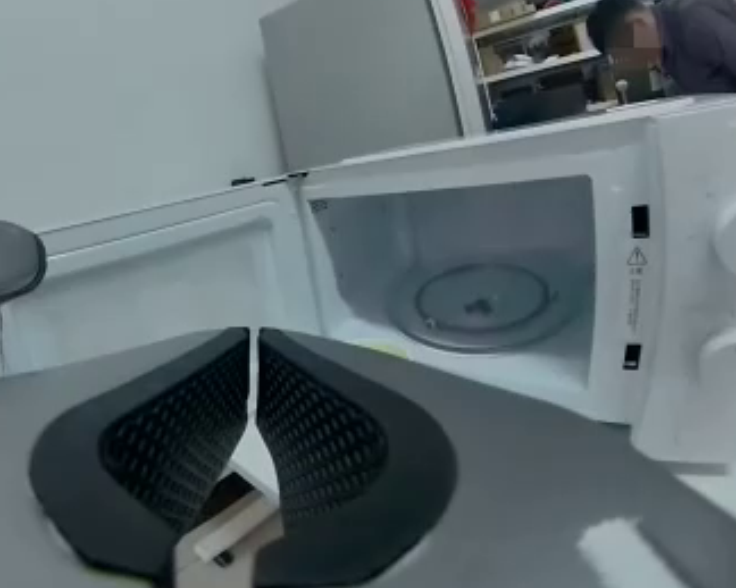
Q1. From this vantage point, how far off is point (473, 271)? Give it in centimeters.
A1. ~53 centimeters

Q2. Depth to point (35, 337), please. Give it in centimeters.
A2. ~19 centimeters

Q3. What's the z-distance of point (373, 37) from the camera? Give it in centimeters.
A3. ~65 centimeters

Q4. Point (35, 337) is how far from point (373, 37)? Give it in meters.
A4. ~0.83 meters

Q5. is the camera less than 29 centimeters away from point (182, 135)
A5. no

